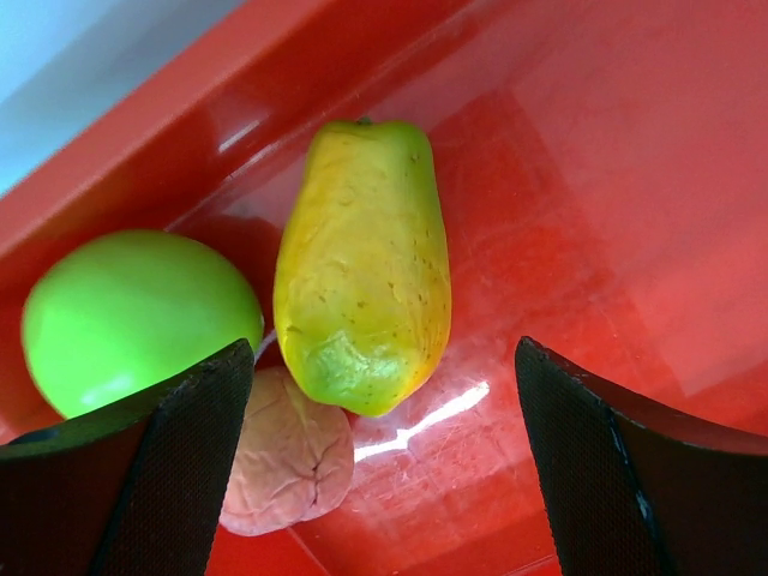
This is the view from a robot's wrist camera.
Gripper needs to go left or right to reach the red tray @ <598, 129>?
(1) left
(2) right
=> 2
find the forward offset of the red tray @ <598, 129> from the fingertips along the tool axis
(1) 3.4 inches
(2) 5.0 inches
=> 1
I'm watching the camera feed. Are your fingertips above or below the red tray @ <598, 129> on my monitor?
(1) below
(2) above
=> 1
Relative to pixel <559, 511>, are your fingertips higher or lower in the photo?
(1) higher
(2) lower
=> 1
